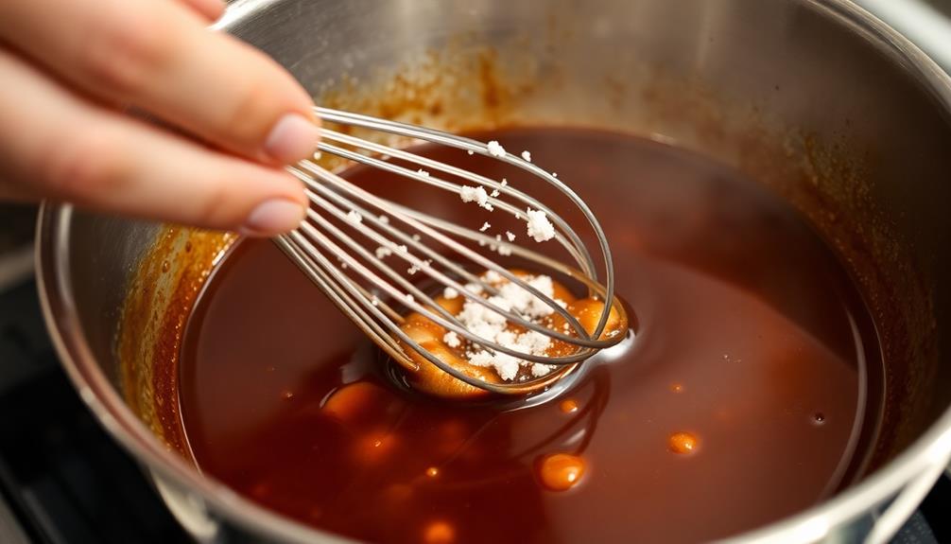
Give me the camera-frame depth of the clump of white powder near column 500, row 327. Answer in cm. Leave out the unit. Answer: 28.2
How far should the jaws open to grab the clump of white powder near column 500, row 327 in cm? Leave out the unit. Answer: 2.0
